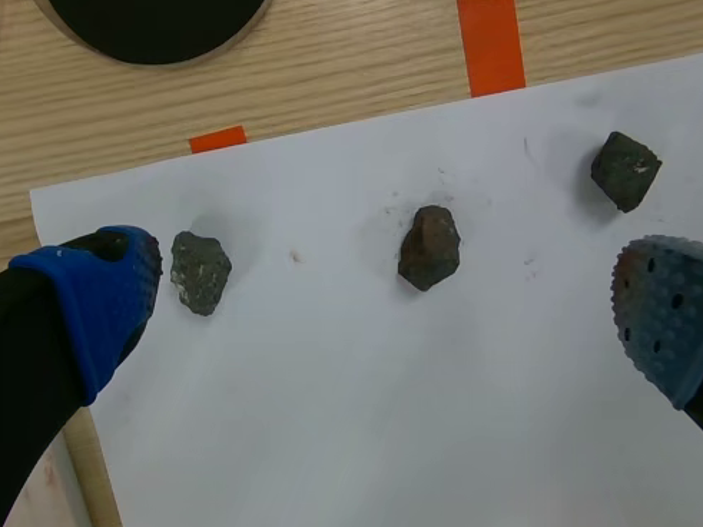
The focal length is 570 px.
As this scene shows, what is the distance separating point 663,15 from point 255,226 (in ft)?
0.534

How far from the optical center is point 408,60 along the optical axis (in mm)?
196

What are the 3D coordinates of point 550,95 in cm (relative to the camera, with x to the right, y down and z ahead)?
(7.1, -6.0, 20.2)

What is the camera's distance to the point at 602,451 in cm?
23.2

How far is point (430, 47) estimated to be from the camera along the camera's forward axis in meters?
0.195

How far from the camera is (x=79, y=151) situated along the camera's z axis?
0.192m

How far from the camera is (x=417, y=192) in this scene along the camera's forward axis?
0.205 meters

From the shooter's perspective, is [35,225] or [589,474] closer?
[35,225]

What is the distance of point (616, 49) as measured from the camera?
0.659 feet

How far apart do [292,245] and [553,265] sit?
98mm

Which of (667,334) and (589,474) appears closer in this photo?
(667,334)

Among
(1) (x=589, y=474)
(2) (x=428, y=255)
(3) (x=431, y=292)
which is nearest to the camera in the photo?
(2) (x=428, y=255)

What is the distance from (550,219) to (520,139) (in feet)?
0.104

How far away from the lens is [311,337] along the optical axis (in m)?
0.212

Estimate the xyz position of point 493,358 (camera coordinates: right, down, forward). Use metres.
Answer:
(0.054, 0.036, 0.220)

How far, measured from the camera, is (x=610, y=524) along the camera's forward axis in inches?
9.41

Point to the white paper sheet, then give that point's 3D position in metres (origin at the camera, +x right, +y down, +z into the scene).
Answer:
(433, 451), at (0.032, 0.074, 0.226)

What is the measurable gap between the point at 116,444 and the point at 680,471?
226mm
